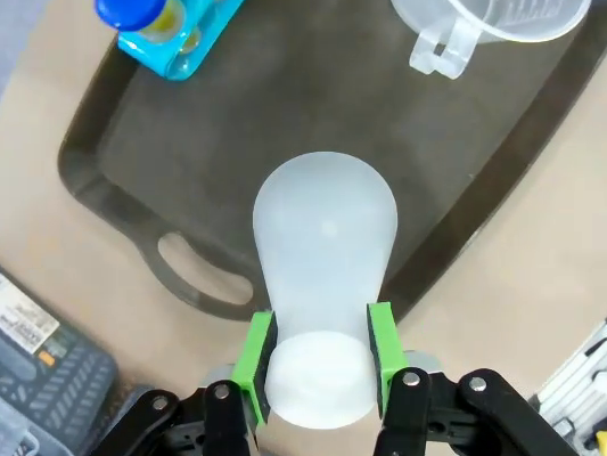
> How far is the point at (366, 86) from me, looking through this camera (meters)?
roughly 0.27 m
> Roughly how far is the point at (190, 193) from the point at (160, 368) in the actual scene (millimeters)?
roughly 187 mm
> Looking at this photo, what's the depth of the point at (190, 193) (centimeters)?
roughly 31 cm
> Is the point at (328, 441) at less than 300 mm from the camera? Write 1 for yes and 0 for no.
0
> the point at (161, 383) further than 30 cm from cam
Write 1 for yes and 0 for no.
1
